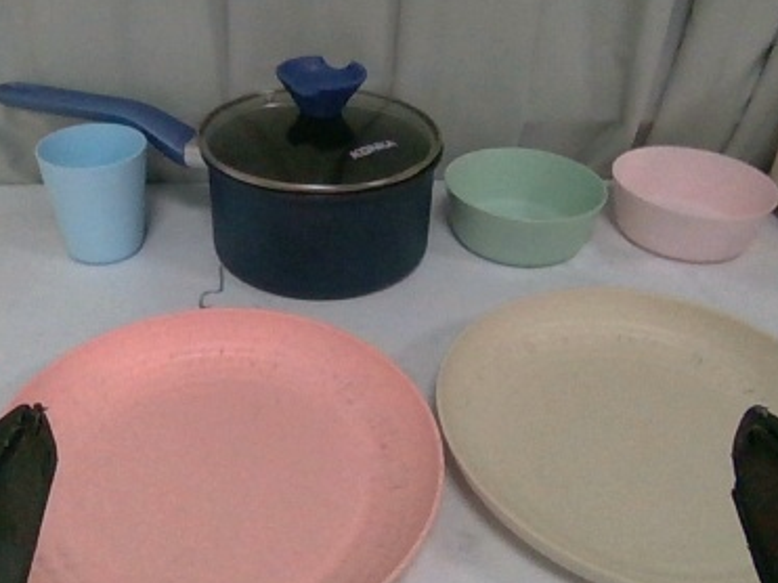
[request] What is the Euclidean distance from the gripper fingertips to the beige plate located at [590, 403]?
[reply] 412 mm.
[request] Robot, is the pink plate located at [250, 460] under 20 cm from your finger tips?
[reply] No.
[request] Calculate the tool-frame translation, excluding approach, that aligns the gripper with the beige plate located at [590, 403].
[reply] 157 mm right / 251 mm down.
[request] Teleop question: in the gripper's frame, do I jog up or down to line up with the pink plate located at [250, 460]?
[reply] Down.
